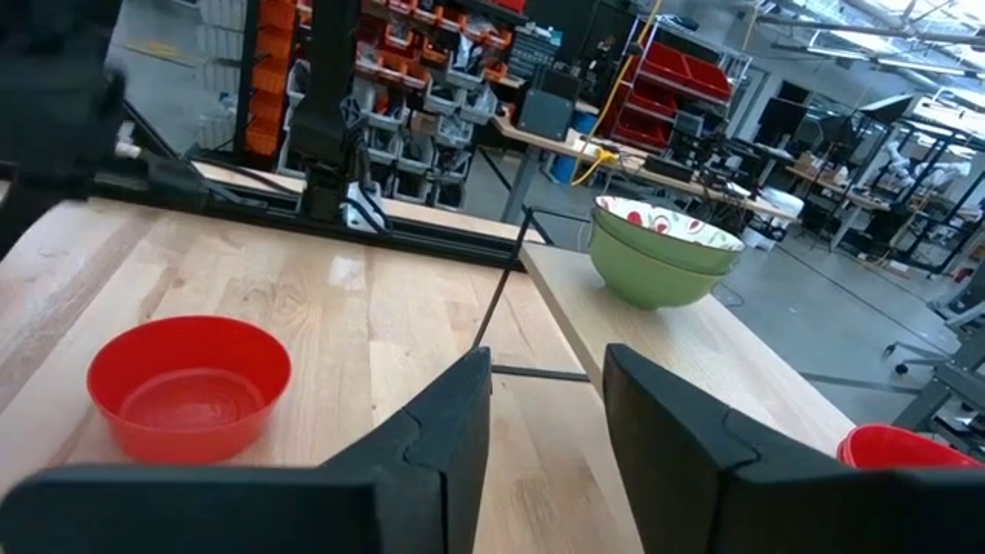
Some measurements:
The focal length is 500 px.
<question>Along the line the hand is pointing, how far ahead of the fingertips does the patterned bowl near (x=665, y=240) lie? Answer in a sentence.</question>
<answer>The fingertips would draw level with the patterned bowl near (x=665, y=240) after a forward move of 221 mm.</answer>
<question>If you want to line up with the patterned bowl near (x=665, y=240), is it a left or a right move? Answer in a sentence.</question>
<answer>Compared with the jaws, the patterned bowl near (x=665, y=240) is off to the right.</answer>
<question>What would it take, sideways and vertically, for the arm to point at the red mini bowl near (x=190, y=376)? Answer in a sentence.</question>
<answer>The horizontal and vertical correction to target the red mini bowl near (x=190, y=376) is 247 mm to the left and 148 mm down.</answer>
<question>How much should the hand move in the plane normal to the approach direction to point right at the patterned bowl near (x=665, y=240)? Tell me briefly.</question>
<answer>You'd move 102 mm to the right and 36 mm down.</answer>
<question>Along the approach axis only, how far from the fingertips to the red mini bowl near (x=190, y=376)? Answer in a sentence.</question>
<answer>In the gripper's forward direction, the gap from the tips to the red mini bowl near (x=190, y=376) measures 233 mm.</answer>
